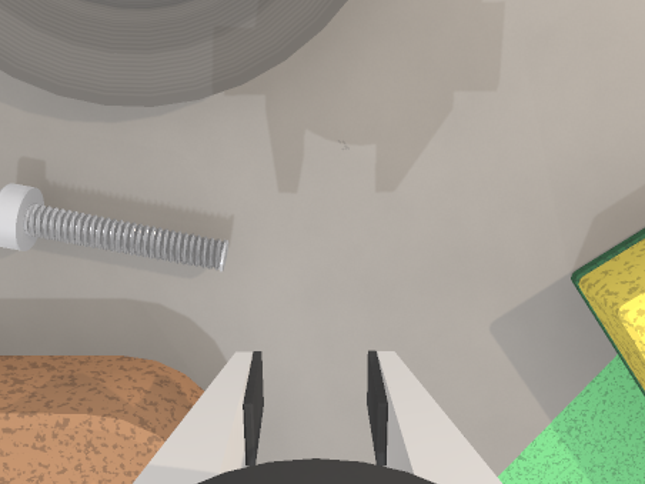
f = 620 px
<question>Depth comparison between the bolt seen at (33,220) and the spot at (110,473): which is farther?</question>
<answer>My answer is the spot at (110,473).</answer>
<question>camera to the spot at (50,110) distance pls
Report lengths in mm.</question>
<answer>Around 217 mm.</answer>
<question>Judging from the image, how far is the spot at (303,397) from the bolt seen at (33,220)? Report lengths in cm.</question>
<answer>Estimated: 12.1 cm.</answer>
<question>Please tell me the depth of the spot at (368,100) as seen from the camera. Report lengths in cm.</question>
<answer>It's 21.8 cm away.</answer>
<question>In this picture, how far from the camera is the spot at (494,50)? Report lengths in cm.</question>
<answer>Roughly 21.5 cm.</answer>
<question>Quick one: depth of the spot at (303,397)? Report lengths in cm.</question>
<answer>24.6 cm or so.</answer>
